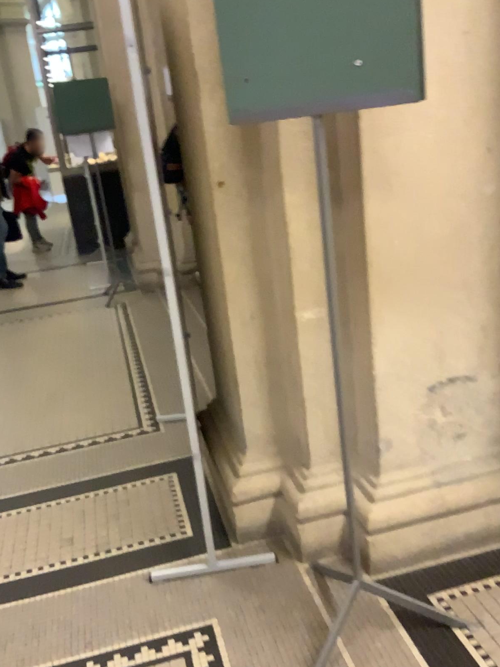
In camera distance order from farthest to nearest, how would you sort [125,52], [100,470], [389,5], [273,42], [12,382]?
1. [12,382]
2. [100,470]
3. [125,52]
4. [273,42]
5. [389,5]

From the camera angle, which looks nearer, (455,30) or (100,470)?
(455,30)

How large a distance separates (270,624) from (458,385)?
0.93m

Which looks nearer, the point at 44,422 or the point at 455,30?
the point at 455,30

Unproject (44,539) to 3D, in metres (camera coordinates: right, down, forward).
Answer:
(-0.79, 0.79, 2.55)

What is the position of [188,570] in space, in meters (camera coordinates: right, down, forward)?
(-0.21, 0.81, 2.29)

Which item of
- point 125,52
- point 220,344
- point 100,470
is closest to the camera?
point 125,52

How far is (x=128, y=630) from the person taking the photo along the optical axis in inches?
80.3

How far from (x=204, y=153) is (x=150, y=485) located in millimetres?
1434

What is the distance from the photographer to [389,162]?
1880mm

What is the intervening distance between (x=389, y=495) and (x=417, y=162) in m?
1.02

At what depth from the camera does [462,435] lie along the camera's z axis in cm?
219

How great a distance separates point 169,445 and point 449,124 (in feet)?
6.44

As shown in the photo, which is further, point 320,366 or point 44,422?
point 44,422

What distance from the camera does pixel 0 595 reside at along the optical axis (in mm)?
2258

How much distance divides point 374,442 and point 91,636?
1.06 m

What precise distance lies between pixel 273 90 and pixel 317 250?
22.5 inches

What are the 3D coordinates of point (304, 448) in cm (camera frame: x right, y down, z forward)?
(19, 39, 231)

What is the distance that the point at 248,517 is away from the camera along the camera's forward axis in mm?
2425

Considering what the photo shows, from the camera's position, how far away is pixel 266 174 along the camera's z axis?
2.07 metres

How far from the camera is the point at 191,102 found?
218 centimetres

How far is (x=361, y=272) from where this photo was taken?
6.46ft

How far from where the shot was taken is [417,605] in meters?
1.94
